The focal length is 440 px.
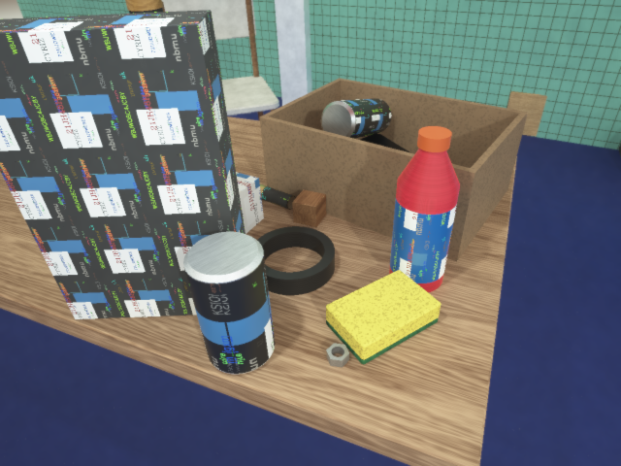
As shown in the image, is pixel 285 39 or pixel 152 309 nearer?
pixel 152 309

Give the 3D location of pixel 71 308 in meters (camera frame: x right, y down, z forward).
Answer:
(-0.253, 0.079, 0.468)

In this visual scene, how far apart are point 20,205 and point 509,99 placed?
2.64 meters

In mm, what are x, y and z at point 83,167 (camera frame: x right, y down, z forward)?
(-190, -55, 371)

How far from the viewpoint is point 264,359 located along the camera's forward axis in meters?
0.41

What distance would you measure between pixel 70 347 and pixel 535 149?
2406 millimetres

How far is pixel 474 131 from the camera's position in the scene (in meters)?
0.64

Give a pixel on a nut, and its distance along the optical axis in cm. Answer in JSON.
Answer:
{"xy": [335, 359], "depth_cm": 41.1}

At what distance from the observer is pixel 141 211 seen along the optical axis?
0.40 m

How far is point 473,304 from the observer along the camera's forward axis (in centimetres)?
47.5

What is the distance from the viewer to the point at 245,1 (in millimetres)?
1979

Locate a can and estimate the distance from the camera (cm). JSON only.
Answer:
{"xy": [356, 117], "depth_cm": 58.3}

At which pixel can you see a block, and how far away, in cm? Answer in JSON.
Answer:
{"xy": [310, 208], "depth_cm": 58.5}

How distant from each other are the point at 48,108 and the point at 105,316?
23.1cm

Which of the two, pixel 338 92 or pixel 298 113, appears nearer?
pixel 298 113

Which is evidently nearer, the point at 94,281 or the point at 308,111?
the point at 94,281

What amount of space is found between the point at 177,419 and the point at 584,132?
2477mm

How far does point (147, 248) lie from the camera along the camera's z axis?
1.386 ft

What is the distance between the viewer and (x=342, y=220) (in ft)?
2.01

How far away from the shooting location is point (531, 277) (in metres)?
1.62
